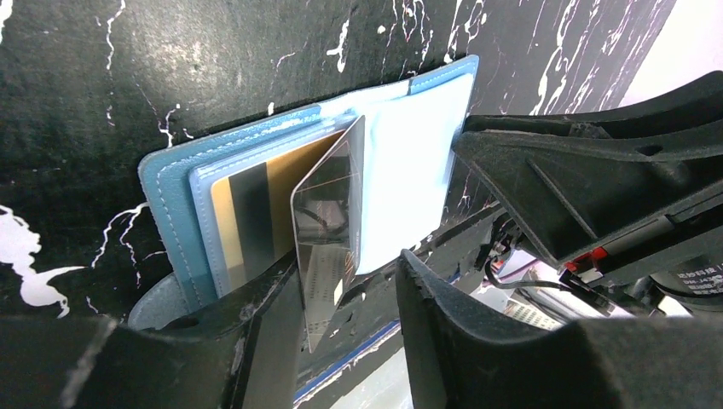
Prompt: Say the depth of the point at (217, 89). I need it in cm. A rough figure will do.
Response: Roughly 10 centimetres from the viewpoint.

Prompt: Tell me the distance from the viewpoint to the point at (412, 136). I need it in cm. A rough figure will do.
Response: 17 centimetres or so.

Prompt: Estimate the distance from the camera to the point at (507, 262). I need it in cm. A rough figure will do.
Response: About 51 centimetres from the camera.

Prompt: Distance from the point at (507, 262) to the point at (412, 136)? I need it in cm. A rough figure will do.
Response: Approximately 40 centimetres.

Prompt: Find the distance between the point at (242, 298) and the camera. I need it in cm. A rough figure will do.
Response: Its depth is about 9 centimetres.

